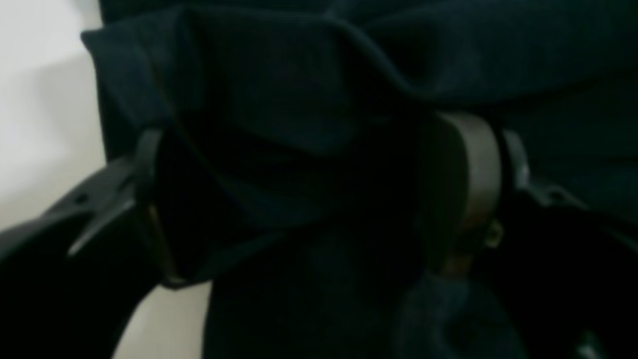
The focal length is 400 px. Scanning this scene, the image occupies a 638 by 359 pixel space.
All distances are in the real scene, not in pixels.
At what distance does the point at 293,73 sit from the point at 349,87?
1.6 centimetres

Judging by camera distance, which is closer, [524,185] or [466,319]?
[524,185]

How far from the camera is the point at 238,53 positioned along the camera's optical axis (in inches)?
4.19

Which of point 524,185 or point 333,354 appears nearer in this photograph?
point 524,185

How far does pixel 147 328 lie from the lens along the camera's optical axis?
0.138 m

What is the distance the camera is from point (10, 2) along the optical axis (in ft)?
0.450

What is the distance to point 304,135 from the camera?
11.2cm

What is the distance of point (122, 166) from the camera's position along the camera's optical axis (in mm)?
91

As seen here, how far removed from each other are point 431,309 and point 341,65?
0.247ft

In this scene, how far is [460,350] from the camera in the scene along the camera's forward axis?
0.118m

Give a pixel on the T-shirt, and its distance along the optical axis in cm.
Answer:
(509, 1), 10.6 cm

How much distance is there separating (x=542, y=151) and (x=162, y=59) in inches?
4.52

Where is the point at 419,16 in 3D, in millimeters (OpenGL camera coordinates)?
(28, 45, -107)

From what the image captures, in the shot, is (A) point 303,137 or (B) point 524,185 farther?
(A) point 303,137

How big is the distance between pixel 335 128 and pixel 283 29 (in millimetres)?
30

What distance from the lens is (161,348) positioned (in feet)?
0.456

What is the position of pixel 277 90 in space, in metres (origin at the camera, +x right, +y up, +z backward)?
(-0.011, 0.025, -0.109)

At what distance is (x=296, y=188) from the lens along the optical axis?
0.117 metres
